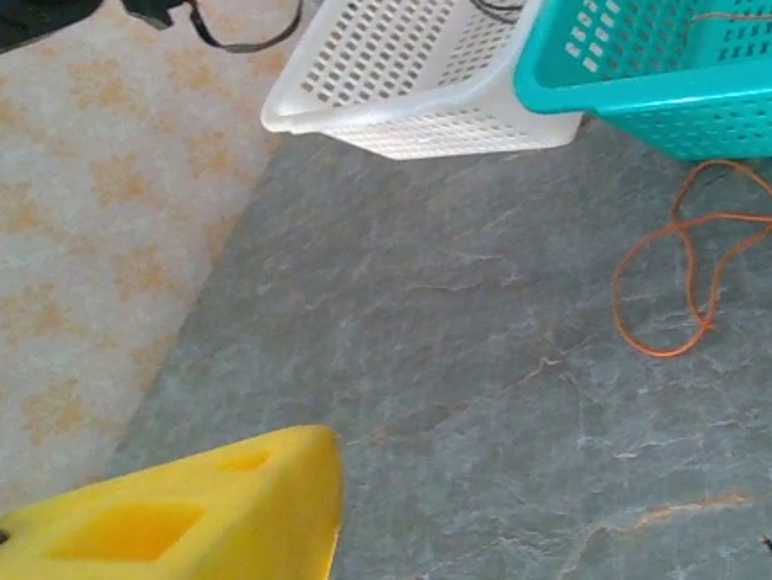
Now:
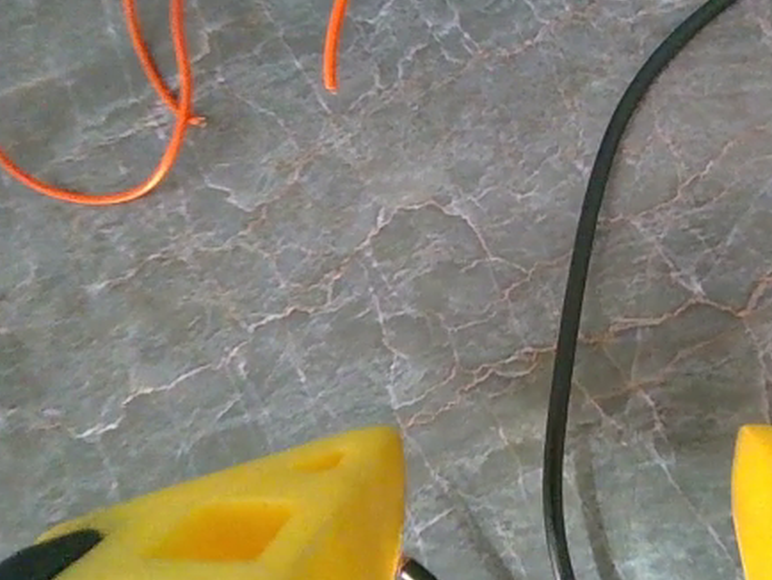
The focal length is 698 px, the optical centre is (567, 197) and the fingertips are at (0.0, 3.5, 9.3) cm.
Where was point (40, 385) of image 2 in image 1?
[605, 428]
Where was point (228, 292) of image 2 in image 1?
[702, 406]
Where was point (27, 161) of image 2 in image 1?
[627, 329]
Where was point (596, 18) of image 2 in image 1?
out of view
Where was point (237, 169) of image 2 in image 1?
[719, 353]
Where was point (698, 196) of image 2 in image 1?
out of view
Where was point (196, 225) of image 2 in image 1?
[694, 373]
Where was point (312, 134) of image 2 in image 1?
[758, 344]
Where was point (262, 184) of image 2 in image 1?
[730, 361]
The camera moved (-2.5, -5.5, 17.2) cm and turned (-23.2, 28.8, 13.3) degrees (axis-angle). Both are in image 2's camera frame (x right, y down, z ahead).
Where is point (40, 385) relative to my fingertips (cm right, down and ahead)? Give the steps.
Match in image 1: (605, 428)
Lens distortion: small
Corrected for the turn = (605, 428) rotated by (23.2, -28.8, -13.3) degrees = (260, 169)
Disparity in x = 260 − 40 = 220 px
Pixels from centre = 260 − 567 = -307 px
Depth = (focal length × move right − pixels from centre × move ahead) ÷ disparity = (698 × (-2.5) − (-307) × 17.2) ÷ 220 = (-1745 − (-5280.4)) ÷ 220 = 3535.4 ÷ 220 = 16.1 cm
Right of the camera ≈ -12.3 cm
Down from the camera ≈ 4.4 cm
Offset = (right, down, depth) − fingertips = (-12.3, 4.4, 16.1) − (0.0, 3.5, 9.3) = (-12.3, 0.9, 6.8) cm
Would closing now pinch that exact spot? no
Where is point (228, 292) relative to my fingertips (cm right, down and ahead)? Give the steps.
Match in image 1: (702, 406)
Lens distortion: small
Corrected for the turn = (702, 406) rotated by (23.2, -28.8, -13.3) degrees = (353, 121)
Disparity in y = 121 − 292 = -171 px
Pixels from centre = 121 − 197 = -76 px
Depth = (focal length × move down − pixels from centre × move ahead) ÷ disparity = (698 × (-5.5) − (-76) × 17.2) ÷ (-171) = (-3839 − (-1307.2)) ÷ (-171) = -2531.8 ÷ (-171) = 14.8 cm
Right of the camera = (x − centre x) × depth ÷ focal length = (228 − 567) × 14.8 ÷ 698 = -7.2 cm
Down from the camera = (y − centre y) × depth ÷ focal length = (292 − 197) × 14.8 ÷ 698 = 2.0 cm
Offset = (right, down, depth) − fingertips = (-7.2, 2.0, 14.8) − (0.0, 3.5, 9.3) = (-7.2, -1.5, 5.5) cm
Would closing now pinch that exact spot? no
